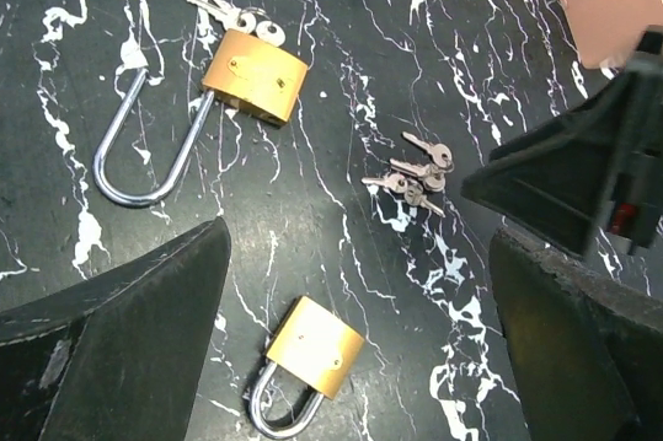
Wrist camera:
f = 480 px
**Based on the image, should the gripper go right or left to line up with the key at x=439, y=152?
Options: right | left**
right

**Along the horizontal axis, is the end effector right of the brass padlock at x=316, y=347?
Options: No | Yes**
Yes

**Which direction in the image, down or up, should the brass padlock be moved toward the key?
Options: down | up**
up

